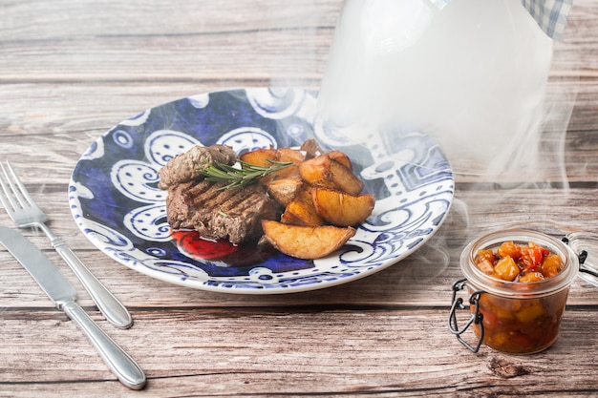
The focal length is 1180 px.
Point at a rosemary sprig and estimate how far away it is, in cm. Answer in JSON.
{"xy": [240, 173], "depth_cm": 87.2}
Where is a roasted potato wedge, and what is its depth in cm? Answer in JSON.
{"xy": [306, 239], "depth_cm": 81.7}
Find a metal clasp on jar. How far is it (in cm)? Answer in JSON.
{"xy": [474, 314], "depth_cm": 74.4}
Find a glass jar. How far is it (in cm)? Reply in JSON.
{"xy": [513, 300], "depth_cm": 72.6}
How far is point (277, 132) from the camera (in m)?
0.995
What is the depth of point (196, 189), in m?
0.866
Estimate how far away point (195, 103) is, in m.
1.005
